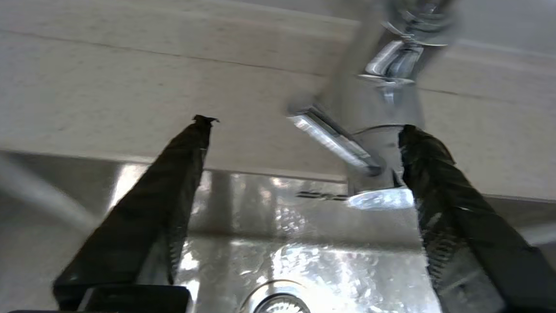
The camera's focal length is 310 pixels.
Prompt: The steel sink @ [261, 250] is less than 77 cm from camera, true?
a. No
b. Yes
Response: b.

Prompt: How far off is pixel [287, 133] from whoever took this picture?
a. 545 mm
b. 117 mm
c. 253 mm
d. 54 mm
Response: c.

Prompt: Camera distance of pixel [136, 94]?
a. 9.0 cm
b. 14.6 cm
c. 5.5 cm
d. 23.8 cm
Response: d.

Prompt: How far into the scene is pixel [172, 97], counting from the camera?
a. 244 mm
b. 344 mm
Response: a.

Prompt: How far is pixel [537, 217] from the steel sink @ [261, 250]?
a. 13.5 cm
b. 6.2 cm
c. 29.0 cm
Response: c.

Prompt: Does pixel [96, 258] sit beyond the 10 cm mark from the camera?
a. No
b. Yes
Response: a.

